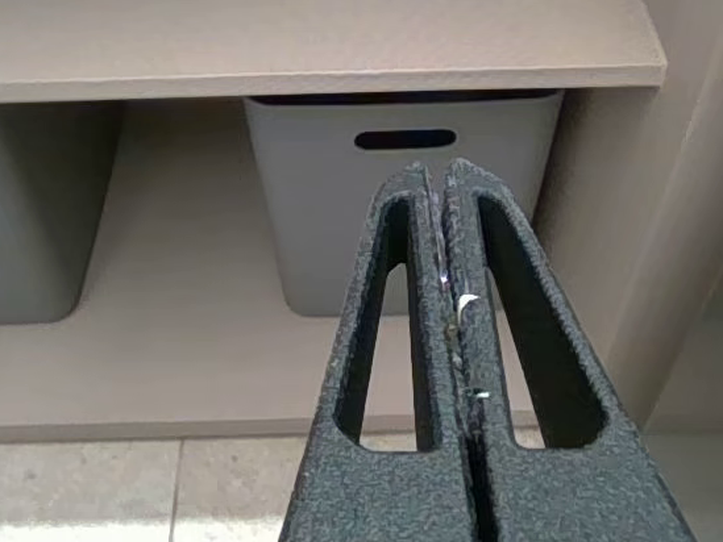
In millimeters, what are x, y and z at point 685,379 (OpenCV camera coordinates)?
(191, 64, 505)

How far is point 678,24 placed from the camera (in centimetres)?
46.3

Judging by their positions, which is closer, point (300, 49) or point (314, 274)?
point (300, 49)

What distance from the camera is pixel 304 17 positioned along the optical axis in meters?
0.519

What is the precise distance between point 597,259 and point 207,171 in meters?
0.507

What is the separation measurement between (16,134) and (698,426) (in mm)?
554

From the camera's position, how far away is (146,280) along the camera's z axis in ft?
2.946

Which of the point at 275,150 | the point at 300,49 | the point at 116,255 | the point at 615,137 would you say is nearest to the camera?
the point at 300,49

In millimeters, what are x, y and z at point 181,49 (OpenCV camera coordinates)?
(-109, -133, 504)

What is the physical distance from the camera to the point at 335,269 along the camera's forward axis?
800mm

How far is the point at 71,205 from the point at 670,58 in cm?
59.5

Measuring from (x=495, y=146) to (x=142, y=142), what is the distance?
0.513 metres

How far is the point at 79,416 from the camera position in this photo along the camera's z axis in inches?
31.78

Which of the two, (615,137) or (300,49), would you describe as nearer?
(300,49)

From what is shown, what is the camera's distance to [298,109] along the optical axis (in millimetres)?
627

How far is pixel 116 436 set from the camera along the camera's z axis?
82.3 centimetres

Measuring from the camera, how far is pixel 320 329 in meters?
0.863

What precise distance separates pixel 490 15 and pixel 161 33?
0.667 feet

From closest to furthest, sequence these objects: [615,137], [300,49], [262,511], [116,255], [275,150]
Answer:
1. [300,49]
2. [615,137]
3. [275,150]
4. [262,511]
5. [116,255]

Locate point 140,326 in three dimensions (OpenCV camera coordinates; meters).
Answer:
(-0.225, 0.056, 0.865)

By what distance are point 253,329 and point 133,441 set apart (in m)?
0.156

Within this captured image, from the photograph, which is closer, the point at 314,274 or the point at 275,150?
the point at 275,150

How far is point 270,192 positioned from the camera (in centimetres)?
70.9
